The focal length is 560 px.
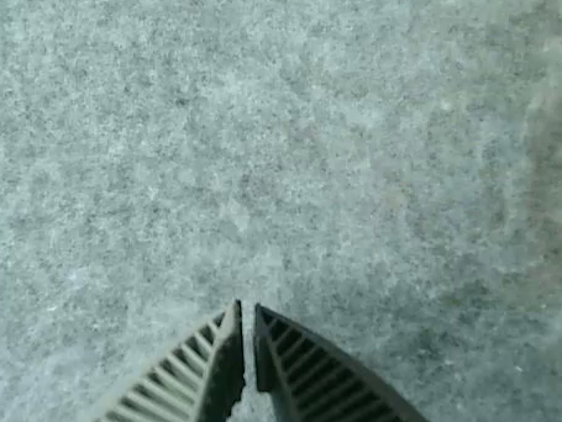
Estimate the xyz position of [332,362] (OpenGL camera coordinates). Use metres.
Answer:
(0.010, -0.030, -0.109)

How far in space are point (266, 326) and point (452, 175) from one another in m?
0.10

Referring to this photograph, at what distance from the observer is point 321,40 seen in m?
0.21

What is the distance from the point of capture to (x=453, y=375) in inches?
7.23

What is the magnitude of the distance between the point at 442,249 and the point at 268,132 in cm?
7.4

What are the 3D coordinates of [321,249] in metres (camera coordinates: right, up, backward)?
(0.014, -0.014, -0.195)

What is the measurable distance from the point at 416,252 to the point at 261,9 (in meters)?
0.10

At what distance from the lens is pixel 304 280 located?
194 mm

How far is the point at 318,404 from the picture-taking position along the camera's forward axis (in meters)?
0.10

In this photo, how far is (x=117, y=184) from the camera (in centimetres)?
20.6

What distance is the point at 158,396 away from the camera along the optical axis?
9.6 centimetres

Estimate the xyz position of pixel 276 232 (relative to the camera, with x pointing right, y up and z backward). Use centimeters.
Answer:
(-0.2, -0.8, -19.8)

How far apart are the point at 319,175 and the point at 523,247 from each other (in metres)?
0.07

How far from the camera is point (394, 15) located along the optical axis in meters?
0.20

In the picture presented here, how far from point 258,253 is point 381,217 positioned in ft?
0.15

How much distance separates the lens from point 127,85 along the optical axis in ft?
0.69

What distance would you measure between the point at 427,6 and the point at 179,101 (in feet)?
0.32

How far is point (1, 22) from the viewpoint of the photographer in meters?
0.22
